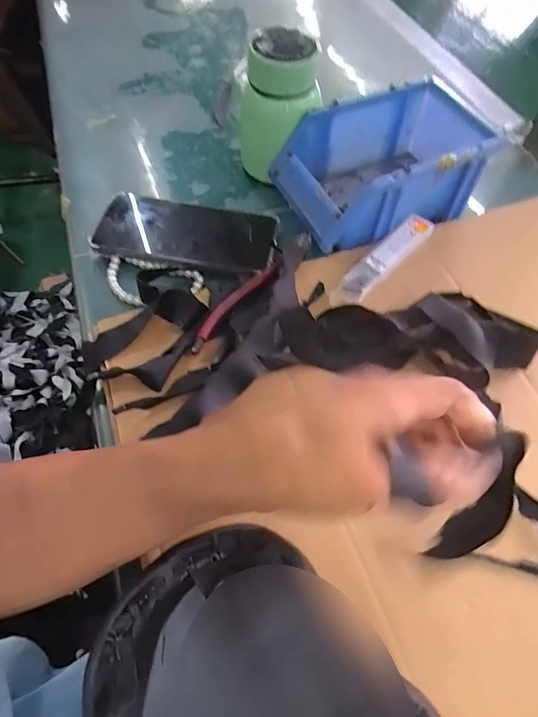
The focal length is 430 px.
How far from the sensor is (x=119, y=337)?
13.20 inches

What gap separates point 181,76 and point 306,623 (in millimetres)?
668

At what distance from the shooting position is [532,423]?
300 mm

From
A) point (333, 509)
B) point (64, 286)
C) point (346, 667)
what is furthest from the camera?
point (64, 286)

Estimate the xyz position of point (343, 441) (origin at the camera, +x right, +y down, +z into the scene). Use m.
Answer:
(0.030, 0.033, 0.170)

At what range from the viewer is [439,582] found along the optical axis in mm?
240

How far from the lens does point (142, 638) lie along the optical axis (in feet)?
0.642

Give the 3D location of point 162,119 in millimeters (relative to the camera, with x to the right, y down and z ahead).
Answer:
(-153, -344, 614)

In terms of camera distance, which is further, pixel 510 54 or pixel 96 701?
pixel 510 54

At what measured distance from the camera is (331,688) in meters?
0.193

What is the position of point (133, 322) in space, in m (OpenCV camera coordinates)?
(-0.106, -0.028, 0.332)

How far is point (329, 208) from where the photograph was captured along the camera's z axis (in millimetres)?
369

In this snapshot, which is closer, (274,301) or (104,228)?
(274,301)

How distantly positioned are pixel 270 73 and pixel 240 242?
0.151 meters

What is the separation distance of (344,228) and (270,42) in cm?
17.6

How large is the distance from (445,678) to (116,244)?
0.389m

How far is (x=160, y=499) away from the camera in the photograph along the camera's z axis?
0.605 feet

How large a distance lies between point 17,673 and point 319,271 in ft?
1.304

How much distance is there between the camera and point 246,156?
18.47 inches

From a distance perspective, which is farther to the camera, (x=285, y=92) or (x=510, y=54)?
(x=510, y=54)

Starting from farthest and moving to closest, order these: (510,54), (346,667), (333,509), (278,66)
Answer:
(510,54) > (278,66) > (346,667) > (333,509)

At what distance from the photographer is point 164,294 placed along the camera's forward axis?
1.075ft

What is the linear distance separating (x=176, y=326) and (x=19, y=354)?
38.22 inches
